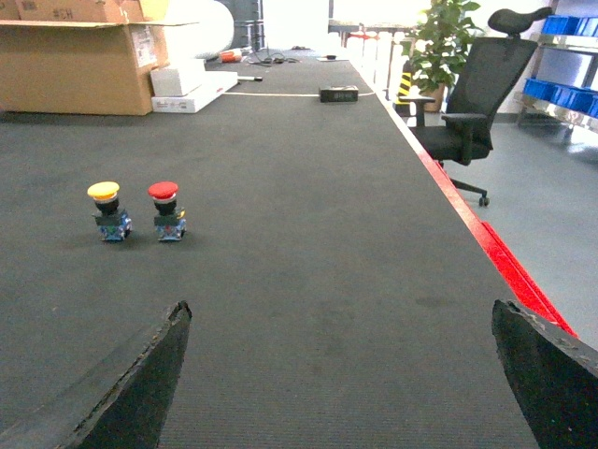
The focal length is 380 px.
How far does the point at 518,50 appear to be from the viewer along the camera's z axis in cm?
199.6

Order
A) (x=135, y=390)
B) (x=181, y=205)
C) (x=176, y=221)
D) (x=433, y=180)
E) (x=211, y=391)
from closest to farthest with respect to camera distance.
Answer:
(x=135, y=390) < (x=211, y=391) < (x=176, y=221) < (x=181, y=205) < (x=433, y=180)

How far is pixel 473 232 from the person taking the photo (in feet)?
1.883

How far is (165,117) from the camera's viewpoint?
1123 millimetres

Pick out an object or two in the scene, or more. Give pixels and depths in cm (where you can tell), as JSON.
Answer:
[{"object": "office chair", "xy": [467, 104]}, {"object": "red strip", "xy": [495, 253], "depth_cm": 52.6}]

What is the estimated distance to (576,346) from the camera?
8.5 centimetres

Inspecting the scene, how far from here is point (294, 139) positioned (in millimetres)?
956

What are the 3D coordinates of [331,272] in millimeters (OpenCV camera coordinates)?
(32, 50, 476)

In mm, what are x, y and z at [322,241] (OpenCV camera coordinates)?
(24, 12, 541)

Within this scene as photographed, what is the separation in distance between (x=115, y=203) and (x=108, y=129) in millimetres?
624

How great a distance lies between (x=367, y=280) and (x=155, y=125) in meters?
0.842

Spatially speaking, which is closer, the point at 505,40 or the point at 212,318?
the point at 212,318

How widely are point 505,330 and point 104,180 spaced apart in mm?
778

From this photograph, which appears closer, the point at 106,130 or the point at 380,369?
the point at 380,369

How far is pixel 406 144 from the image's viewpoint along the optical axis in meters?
0.937

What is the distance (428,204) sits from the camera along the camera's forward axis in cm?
65.9

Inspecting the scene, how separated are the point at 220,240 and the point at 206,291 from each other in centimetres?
11.2

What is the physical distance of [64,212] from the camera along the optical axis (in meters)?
0.600
